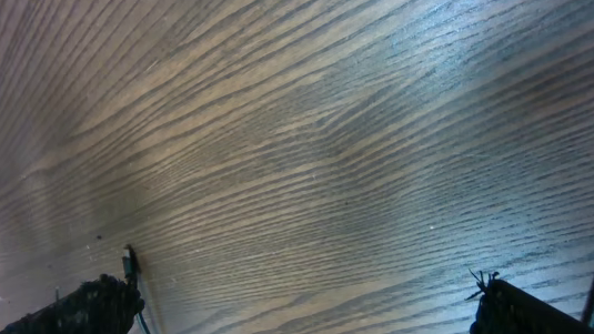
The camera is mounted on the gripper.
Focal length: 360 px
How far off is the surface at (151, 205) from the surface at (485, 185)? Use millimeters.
214
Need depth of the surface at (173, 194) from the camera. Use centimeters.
24.5
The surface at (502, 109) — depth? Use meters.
0.141
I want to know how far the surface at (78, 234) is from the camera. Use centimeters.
31.6
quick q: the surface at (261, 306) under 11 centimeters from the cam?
No
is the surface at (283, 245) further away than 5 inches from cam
Yes
